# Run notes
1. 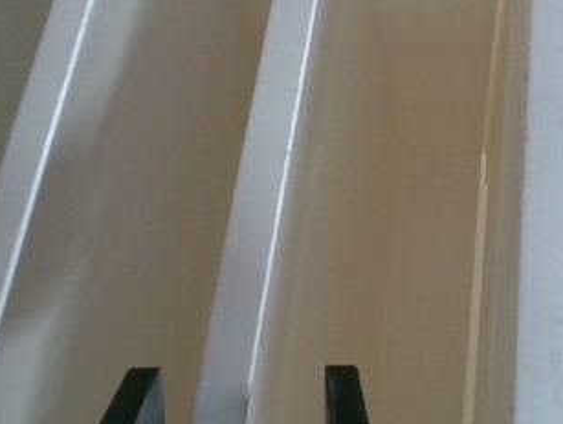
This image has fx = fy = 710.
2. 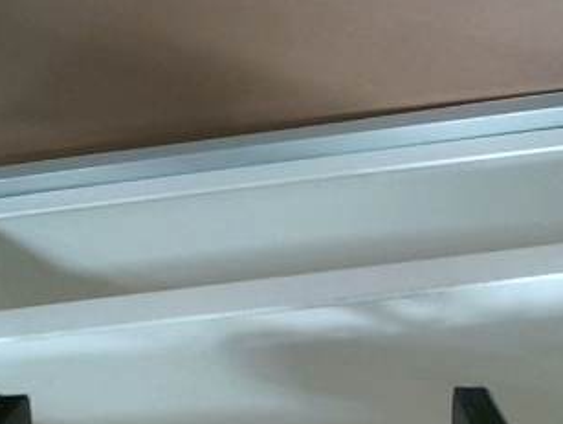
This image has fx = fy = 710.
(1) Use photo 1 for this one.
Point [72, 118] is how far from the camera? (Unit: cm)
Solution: roughly 19.8 centimeters
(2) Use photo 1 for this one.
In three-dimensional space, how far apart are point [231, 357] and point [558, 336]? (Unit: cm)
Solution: roughly 7.0 centimeters
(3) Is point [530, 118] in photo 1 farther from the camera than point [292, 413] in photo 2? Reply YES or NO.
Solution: NO
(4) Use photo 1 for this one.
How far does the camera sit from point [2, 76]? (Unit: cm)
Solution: roughly 26.0 centimeters
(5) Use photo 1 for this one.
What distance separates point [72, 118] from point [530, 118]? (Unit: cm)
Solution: roughly 12.1 centimeters
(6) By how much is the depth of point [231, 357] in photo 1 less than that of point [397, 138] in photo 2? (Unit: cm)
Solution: 7.9 centimeters
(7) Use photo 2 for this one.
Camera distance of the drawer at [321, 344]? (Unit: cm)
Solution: roughly 19.3 centimeters
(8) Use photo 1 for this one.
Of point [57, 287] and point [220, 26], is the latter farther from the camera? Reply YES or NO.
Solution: YES
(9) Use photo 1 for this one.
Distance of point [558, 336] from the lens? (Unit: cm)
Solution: roughly 14.4 centimeters
